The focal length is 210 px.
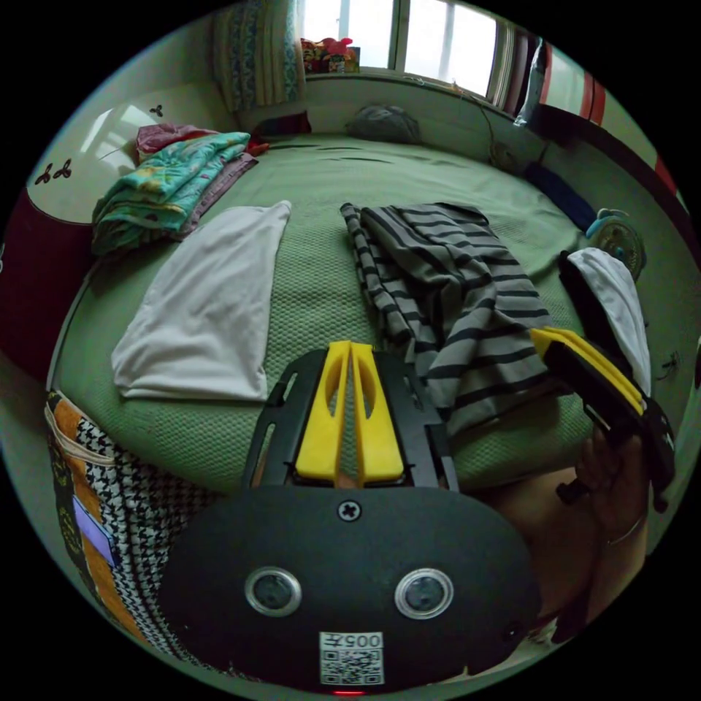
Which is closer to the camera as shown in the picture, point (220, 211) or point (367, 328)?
point (367, 328)

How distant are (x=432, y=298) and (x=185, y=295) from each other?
0.313 metres

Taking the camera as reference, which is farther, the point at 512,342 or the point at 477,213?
the point at 477,213

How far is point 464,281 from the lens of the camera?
0.583ft

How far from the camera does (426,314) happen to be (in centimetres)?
20.8

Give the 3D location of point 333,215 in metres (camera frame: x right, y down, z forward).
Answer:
(-0.032, -0.233, 0.290)

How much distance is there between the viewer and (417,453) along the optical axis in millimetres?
66

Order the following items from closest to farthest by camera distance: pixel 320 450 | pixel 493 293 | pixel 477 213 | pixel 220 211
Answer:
pixel 320 450 < pixel 493 293 < pixel 477 213 < pixel 220 211

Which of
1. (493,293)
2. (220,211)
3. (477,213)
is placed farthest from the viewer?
(220,211)

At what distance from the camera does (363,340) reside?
217 mm

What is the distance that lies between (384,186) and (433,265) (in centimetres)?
32.1

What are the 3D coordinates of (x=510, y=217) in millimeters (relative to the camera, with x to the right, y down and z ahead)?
(396, -346, 348)

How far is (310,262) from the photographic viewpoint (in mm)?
243

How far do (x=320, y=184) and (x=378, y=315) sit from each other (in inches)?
15.06

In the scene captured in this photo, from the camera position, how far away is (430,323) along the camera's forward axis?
0.670 ft

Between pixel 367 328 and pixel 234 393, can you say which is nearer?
pixel 234 393

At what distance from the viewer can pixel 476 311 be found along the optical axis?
0.162 meters

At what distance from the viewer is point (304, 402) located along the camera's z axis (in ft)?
0.274

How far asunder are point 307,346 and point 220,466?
0.529 ft

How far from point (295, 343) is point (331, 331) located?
41mm

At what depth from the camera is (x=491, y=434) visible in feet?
0.587

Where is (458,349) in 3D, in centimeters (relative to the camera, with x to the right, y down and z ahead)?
(8.6, -0.6, 15.4)

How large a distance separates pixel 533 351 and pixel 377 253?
0.717ft
